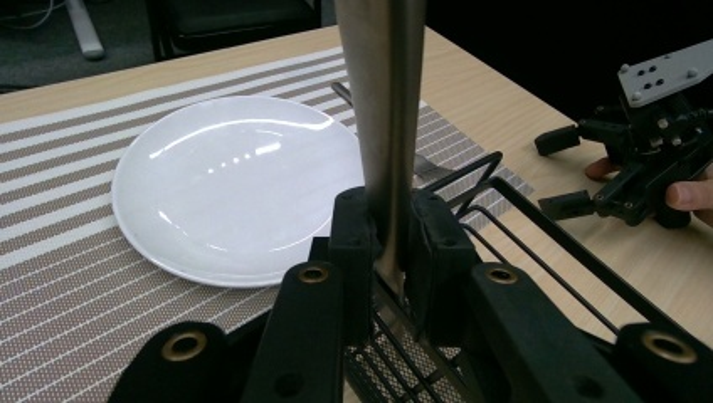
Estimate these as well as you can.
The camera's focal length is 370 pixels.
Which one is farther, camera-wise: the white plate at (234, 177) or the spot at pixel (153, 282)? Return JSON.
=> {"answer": "white plate at (234, 177)"}
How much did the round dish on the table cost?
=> Can't tell from the photo.
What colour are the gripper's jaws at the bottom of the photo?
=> The gripper's jaws are black.
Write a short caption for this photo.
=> A gripper holds a metal object beside a white plate on a striped placemat, with a hand holding another black device on the right.
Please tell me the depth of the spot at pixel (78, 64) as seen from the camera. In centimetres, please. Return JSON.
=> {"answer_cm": 137.8}
